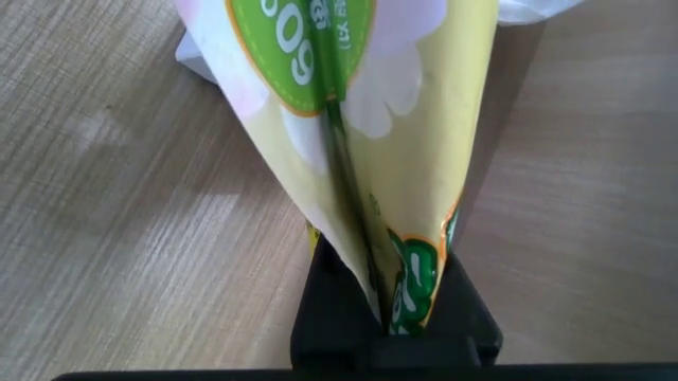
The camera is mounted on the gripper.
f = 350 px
point 494,252 observed depth: 13.8 inches
depth of point 116,192: 7.6 inches
farther from camera (point 262,210 vs point 175,106): Point 262,210
point 116,192 → point 262,210 length: 3.6 inches
farther one between point 592,106 and point 608,246: Point 592,106
distance camera to point 200,309: 9.3 inches
